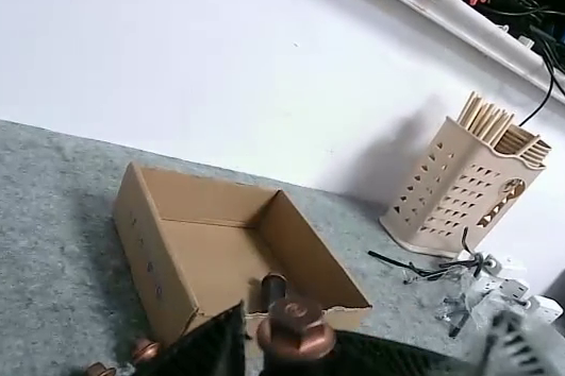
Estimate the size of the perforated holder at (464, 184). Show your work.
Actual size ≈ 16.1 cm
Edges: (421, 252), (492, 148)
Apparent size = sqrt((492 - 421)^2 + (252 - 148)^2) = 126 px
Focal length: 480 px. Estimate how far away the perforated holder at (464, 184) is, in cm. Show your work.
Depth = focal length * actual size / apparent size = 480 * 16.1 / 126 = 61.3 cm
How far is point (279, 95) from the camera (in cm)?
53.3
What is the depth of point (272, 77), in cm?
51.5
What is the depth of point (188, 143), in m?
0.529
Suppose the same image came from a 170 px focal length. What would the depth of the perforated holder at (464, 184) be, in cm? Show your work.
Depth = focal length * actual size / apparent size = 170 * 16.1 / 126 = 21.7 cm
